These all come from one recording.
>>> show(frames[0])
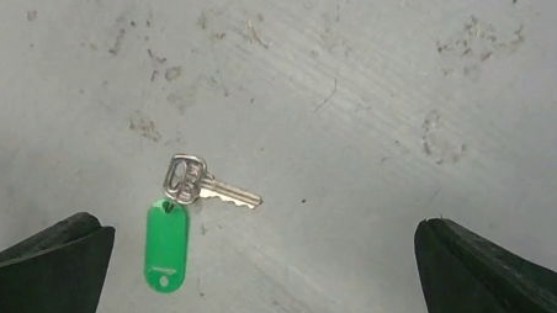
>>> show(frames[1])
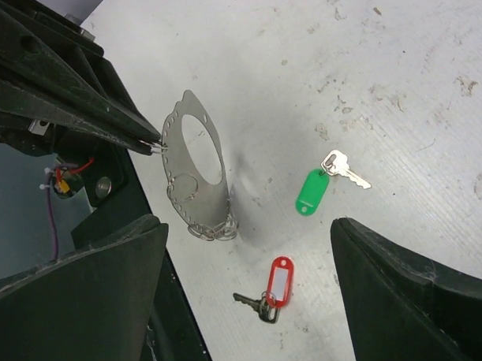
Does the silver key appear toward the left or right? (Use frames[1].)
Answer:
right
